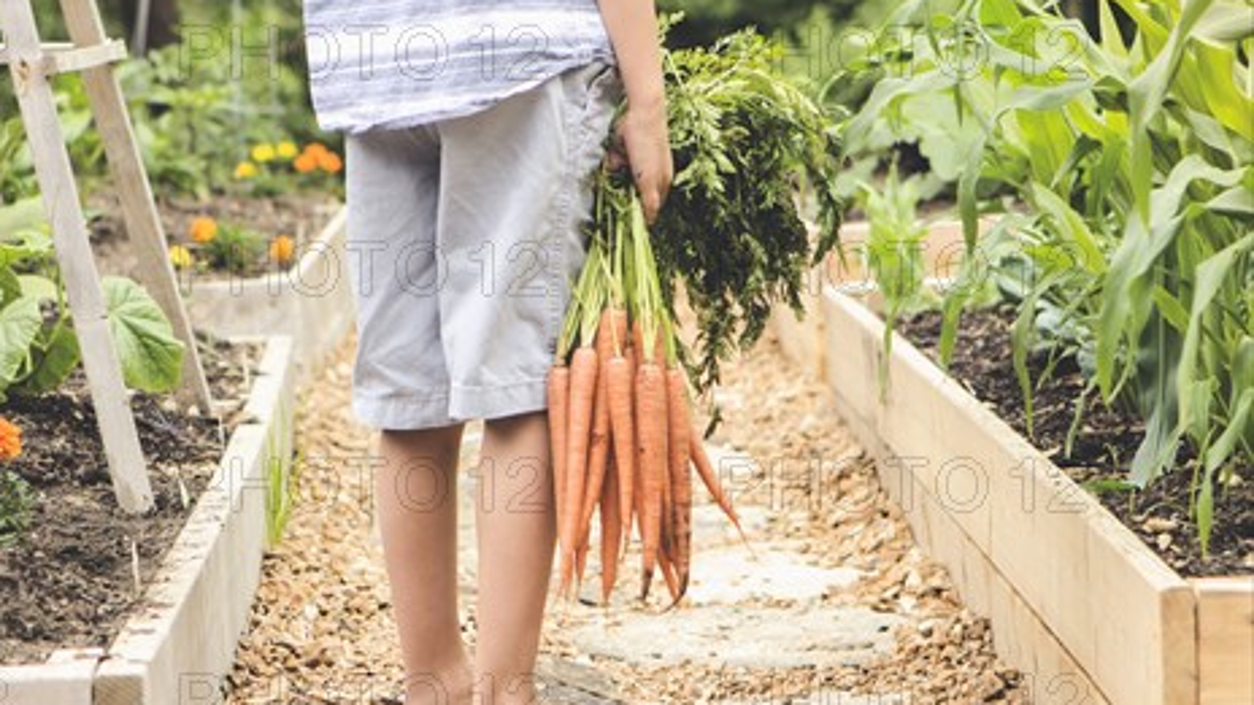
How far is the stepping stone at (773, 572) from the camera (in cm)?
812.1
